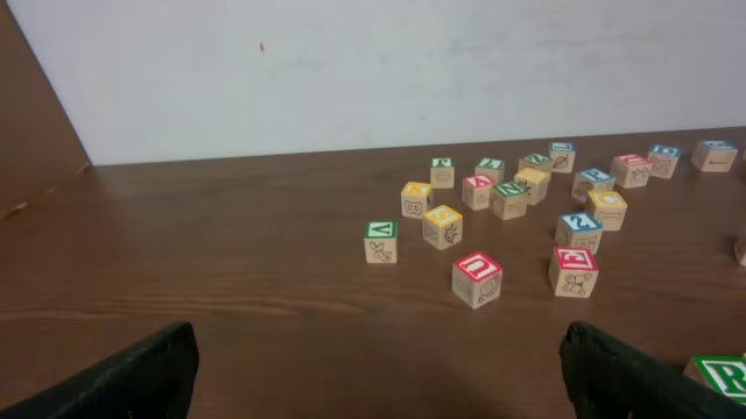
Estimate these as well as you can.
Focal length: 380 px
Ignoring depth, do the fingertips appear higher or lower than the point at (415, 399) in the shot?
Higher

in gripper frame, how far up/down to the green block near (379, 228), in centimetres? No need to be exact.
Down 11cm

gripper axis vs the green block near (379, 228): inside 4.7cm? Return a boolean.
False

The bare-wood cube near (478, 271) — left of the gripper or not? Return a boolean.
False

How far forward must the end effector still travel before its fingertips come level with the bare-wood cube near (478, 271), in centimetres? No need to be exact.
18cm

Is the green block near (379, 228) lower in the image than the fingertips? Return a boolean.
False

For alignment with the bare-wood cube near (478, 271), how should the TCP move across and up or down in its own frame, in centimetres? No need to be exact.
Right 8cm / down 11cm

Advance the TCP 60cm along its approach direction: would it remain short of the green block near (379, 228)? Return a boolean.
False

